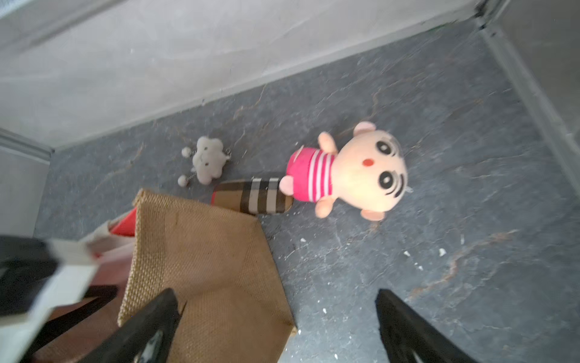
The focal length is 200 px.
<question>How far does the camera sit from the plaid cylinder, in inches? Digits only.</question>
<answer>14.3</answer>
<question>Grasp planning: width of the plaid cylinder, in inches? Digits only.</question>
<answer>2.4</answer>
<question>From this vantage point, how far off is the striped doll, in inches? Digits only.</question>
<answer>11.3</answer>
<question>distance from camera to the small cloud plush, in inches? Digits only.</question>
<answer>15.9</answer>
